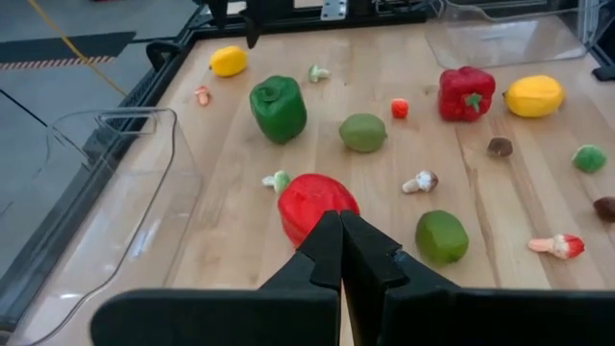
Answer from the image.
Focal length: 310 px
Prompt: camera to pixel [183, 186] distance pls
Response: Around 42.6 cm.

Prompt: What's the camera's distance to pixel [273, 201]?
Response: Around 39.2 cm.

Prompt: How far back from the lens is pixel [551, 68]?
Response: Around 48.5 cm.

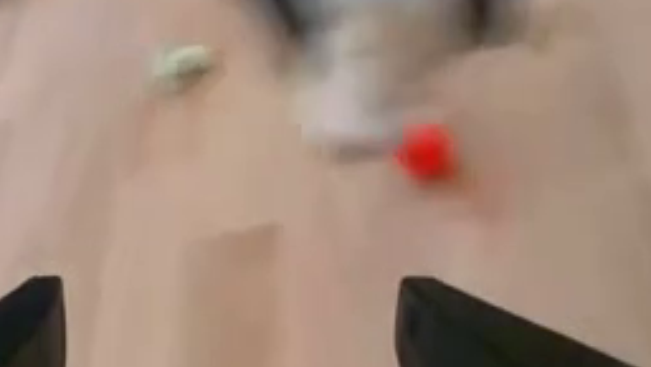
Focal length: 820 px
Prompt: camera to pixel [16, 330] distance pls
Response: Around 8.3 cm.

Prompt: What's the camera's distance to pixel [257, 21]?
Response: Around 45.6 cm.

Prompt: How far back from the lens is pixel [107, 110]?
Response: Around 47.0 cm.

